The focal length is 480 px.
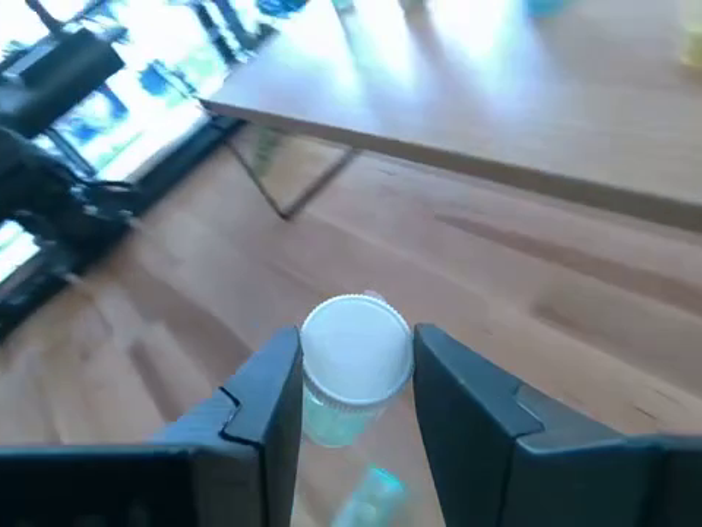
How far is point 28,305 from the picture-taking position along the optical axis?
0.585 meters

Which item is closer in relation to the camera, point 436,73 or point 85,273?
point 436,73

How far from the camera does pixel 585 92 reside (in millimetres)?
195

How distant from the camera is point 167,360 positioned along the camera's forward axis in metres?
0.418

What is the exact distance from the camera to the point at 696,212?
0.144 m

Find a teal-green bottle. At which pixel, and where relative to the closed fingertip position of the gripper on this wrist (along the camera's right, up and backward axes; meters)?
(348, 384), offset (-0.003, -0.007, 0.009)

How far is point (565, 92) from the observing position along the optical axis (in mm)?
200

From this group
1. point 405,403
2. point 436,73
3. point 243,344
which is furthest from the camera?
point 243,344

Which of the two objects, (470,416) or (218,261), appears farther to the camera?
(218,261)

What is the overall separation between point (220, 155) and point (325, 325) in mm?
604

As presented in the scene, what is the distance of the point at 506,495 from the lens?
0.206 ft

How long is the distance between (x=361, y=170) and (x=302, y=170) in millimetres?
84

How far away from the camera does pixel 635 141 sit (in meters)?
0.167

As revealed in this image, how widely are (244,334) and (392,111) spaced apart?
0.235m

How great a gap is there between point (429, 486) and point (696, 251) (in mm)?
208

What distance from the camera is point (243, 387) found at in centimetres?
7.3

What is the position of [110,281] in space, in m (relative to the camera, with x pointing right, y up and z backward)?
(-0.294, -0.022, -0.557)

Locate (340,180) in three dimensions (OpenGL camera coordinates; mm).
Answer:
(-12, 86, -494)
